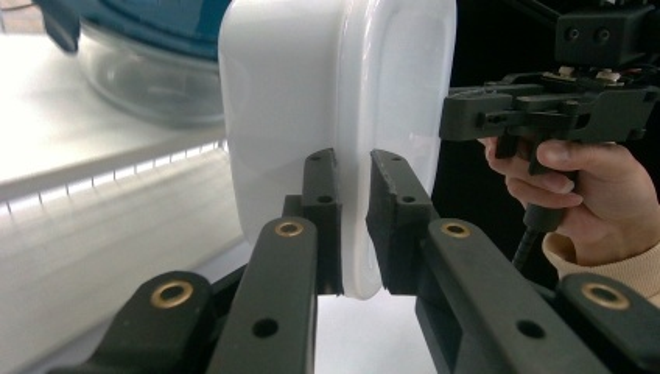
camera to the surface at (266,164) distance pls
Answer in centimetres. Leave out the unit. 15.8
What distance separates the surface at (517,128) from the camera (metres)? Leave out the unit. 0.193
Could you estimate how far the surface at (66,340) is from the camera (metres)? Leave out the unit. 0.288
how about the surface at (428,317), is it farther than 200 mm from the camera No
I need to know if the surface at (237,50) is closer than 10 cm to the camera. No
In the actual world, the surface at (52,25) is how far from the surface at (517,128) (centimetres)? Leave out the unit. 27.3
